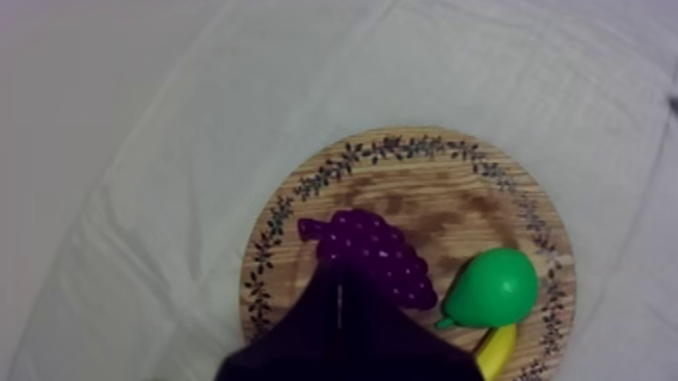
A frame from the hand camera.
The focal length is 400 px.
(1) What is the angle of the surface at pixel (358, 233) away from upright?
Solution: 78 degrees
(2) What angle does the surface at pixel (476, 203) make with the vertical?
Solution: 80 degrees
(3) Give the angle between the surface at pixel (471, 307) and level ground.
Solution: 48 degrees
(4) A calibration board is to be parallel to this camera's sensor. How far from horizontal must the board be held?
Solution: 17 degrees
